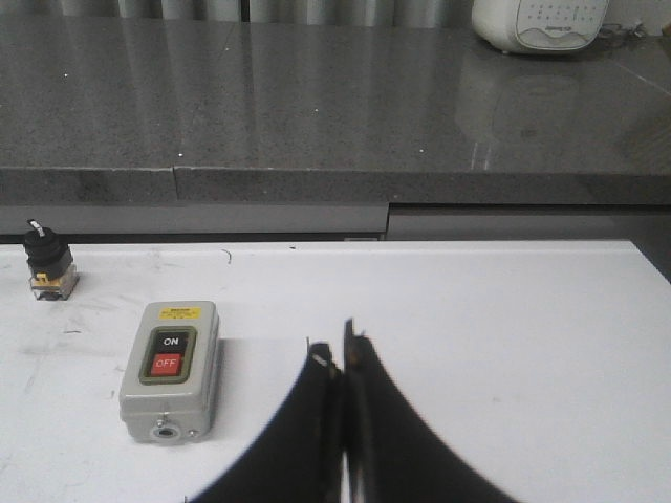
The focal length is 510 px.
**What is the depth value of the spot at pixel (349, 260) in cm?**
56.0 cm

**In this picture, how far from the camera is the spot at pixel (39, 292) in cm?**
48.2 cm

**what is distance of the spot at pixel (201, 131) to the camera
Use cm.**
58.7 cm

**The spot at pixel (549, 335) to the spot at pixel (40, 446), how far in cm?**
42.5 cm

